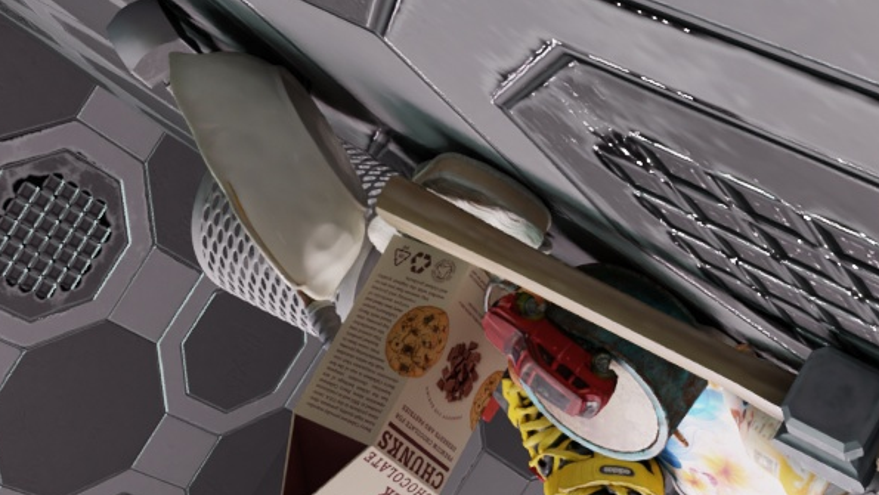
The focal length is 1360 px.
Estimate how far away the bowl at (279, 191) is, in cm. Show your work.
Edge pixels: (179, 51), (331, 301)
Physical span across the line of sight ≈ 19.6 cm
Span in the image = √((331 − 179)² + (301 − 51)²) = 293 px
Distance = focal length × physical span ÷ span in the image = 1360 × 19.6 ÷ 293 = 91.0 cm
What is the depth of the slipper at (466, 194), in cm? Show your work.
Edge pixels: (369, 222), (552, 221)
Physical span across the line of sight ≈ 12.1 cm
Span in the image = √((552 − 369)² + (222 − 221)²) = 183 px
Distance = focal length × physical span ÷ span in the image = 1360 × 12.1 ÷ 183 = 89.9 cm
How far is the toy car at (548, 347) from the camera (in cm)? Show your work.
Edge pixels: (489, 306), (602, 409)
Physical span across the line of sight ≈ 9.1 cm
Span in the image = √((602 − 489)² + (409 − 306)²) = 153 px
Distance = focal length × physical span ÷ span in the image = 1360 × 9.1 ÷ 153 = 80.9 cm
